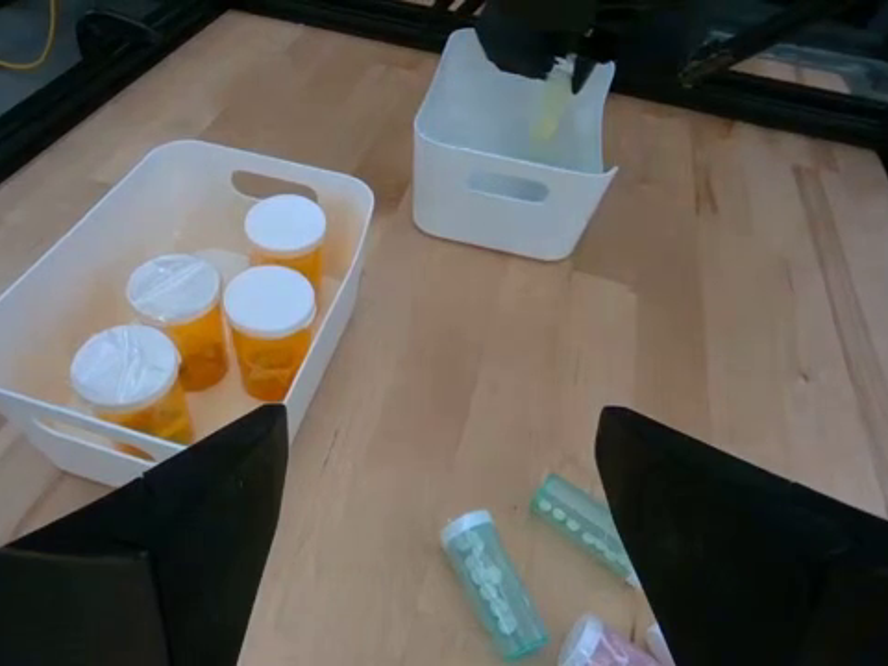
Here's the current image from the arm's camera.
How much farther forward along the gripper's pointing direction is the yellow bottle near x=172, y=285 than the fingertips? 19.7 centimetres ahead.
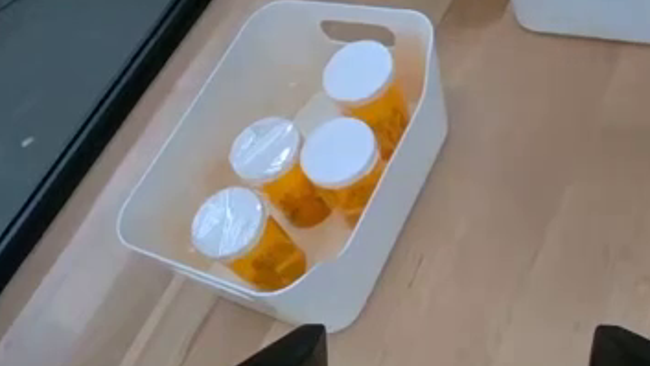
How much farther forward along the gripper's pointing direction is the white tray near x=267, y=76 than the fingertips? 35.2 centimetres ahead.
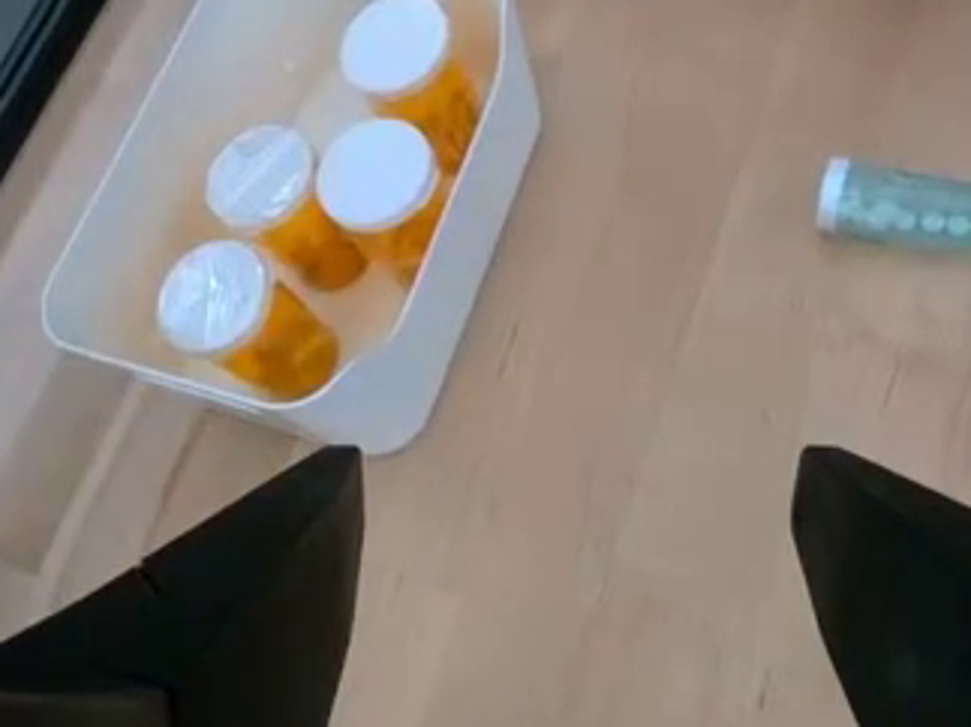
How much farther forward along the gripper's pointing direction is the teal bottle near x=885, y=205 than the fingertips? 25.4 centimetres ahead.
